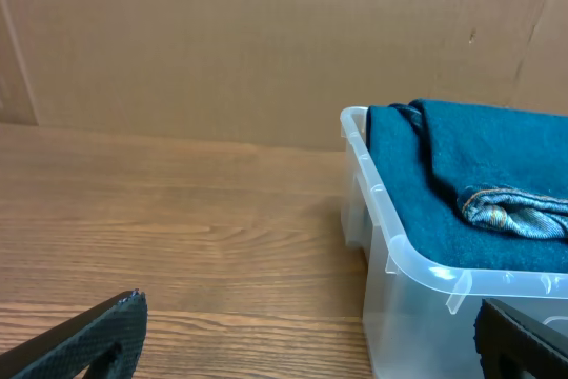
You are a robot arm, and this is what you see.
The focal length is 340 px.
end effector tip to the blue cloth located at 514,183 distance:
23.6cm
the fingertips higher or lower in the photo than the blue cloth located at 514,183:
lower
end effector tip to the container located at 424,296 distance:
10.0cm
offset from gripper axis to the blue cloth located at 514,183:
15.9cm right and 3.9cm down
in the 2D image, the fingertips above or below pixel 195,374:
above
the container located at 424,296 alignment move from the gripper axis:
5.9cm right and 5.2cm down
